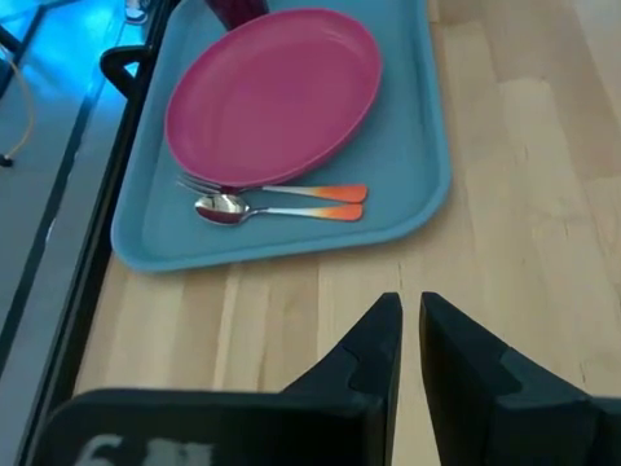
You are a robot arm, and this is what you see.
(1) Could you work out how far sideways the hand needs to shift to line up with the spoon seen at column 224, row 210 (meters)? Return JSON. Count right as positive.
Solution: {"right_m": -0.154}
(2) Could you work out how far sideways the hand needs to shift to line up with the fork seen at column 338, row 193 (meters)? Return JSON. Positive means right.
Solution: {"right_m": -0.041}
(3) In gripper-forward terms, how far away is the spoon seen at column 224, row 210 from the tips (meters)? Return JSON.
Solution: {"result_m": 0.303}
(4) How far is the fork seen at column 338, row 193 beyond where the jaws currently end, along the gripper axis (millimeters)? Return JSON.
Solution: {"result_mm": 303}
